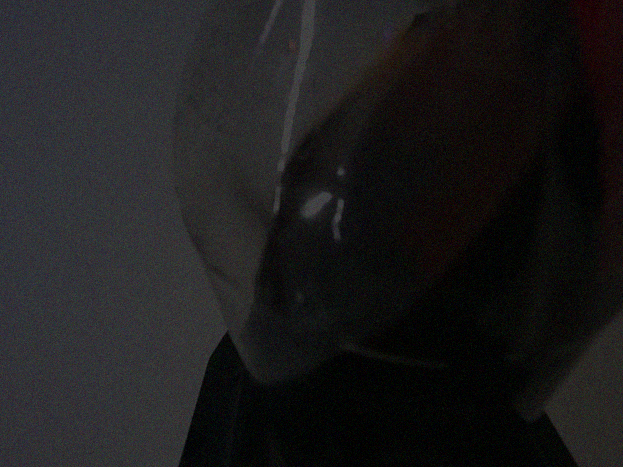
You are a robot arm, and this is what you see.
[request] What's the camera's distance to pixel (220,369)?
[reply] 0.077 metres
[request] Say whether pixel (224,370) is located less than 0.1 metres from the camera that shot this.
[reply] Yes
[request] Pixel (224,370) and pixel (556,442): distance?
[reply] 0.067 metres
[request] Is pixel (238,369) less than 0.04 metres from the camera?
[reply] No
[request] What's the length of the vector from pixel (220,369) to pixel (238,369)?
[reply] 0.006 metres
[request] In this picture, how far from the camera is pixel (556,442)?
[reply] 0.076 metres
